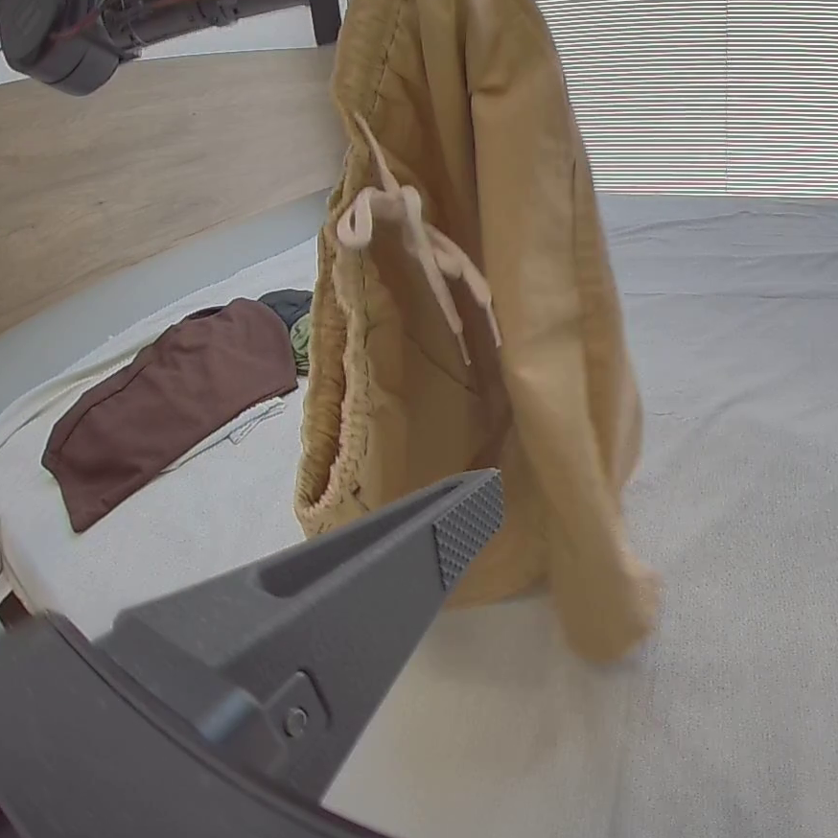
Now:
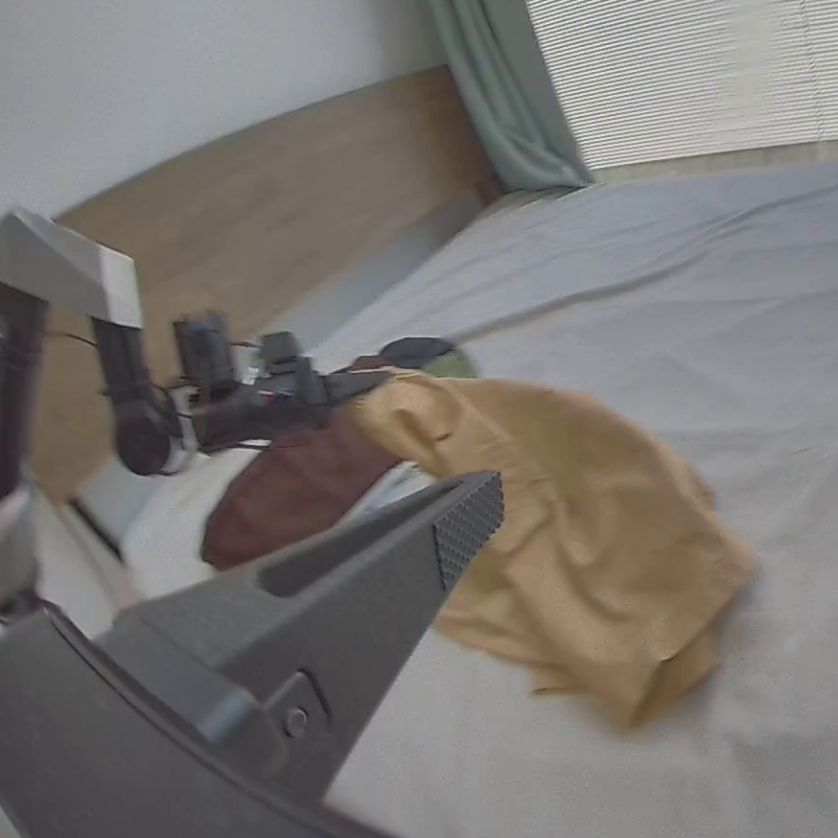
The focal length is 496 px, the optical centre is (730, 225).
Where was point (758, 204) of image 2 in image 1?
[654, 226]
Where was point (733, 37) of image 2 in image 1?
[654, 75]
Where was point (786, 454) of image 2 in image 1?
[652, 417]
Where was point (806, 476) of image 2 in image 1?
[669, 434]
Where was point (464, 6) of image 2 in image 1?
out of view
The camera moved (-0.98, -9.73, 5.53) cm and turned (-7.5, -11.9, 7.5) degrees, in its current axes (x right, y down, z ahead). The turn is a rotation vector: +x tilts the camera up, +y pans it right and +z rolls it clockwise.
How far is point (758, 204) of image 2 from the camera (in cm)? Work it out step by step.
In image 1: (654, 226)
Lens distortion: small
With the camera's turn undone = (654, 226) rotated by (7.5, 11.9, -7.5) degrees = (754, 164)
Parallax in y = 164 - 204 = -40 px
Pixels from centre = 164 - 225 = -61 px
Depth = (focal length × move down - pixels from centre × move ahead) / parallax = (496 × (-9.73) - (-61) × 5.53) / (-40) = (-4826.08 - (-337.33)) / (-40) = -4488.75 / (-40) = 112.2 cm
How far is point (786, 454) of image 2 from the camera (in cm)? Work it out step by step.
In image 1: (652, 417)
Lens distortion: too large to triangulate
Estimated depth ≈ 48.7 cm
